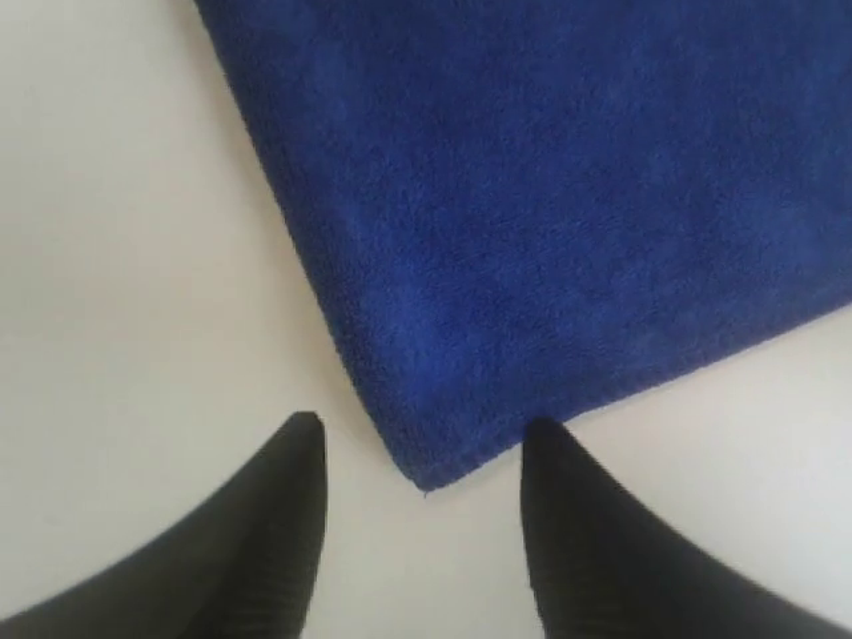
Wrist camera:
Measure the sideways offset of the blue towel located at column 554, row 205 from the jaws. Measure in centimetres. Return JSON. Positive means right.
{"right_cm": 3.6}
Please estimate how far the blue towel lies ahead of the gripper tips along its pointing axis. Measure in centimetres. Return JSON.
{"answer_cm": 7.0}
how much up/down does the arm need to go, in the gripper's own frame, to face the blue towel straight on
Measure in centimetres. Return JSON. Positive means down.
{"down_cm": -3.2}
